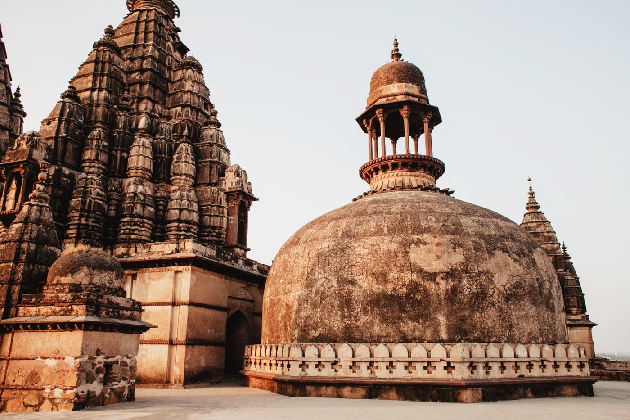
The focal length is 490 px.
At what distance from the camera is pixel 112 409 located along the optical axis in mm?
10672

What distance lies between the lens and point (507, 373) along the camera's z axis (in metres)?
12.1

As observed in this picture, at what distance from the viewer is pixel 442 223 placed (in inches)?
562

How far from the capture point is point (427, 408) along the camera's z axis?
10719 mm

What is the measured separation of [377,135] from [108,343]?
1455 centimetres

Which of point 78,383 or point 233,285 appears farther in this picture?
point 233,285

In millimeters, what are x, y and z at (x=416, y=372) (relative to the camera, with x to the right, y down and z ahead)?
(2484, 3948, 11984)

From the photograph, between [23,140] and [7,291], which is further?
[23,140]

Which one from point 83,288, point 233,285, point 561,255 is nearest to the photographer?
point 83,288

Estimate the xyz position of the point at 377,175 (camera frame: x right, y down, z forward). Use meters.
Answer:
(2.51, -1.38, 19.81)

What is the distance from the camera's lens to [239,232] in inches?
971

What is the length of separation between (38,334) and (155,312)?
6.79 metres

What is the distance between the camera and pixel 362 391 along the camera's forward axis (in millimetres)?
12422

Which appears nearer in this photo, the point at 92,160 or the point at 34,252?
the point at 34,252

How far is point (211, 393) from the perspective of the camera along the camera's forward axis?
15055mm

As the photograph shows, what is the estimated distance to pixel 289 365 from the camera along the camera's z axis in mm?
13414

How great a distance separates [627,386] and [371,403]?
40.0 feet

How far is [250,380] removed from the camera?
16406 millimetres

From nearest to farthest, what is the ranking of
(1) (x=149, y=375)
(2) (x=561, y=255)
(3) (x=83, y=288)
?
(3) (x=83, y=288) < (1) (x=149, y=375) < (2) (x=561, y=255)

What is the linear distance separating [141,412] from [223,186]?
1489cm

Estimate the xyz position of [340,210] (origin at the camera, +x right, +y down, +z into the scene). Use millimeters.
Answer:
(883, 15, 16781)

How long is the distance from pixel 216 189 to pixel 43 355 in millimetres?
13376

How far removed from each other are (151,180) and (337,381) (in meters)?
15.3
